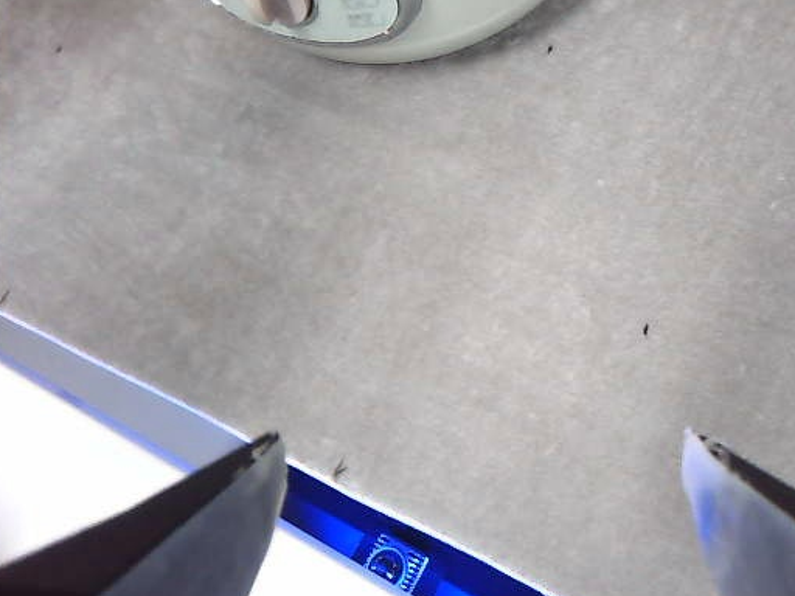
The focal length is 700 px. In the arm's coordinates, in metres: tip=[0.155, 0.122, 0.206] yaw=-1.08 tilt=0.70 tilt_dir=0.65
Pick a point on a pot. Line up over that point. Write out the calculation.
Pot: pixel (457, 10)
Going straight down, the gripper lands at: (549, 506)
Error right in the image ≈ -0.039 m
Error up in the image ≈ 0.226 m
Image right, in the arm's axes = (cos(yaw), sin(yaw)) = (cos(-1.08), sin(-1.08)) = (0.471, -0.882)
Image up, in the arm's axes = (-sin(yaw), cos(yaw)) = (0.882, 0.471)
Move = error right × image right + error up × image up = -0.039 × (0.471, -0.882) + 0.226 × (0.882, 0.471) = (0.181, 0.141) m
New position = tip + move = (0.155, 0.122) + (0.181, 0.141) = (0.336, 0.263) m
Distance to move = √(0.181² + 0.141²) = 0.229 m
Lined up before moving (within 0.02 m)? 0.229 ≥ 0.02, so no
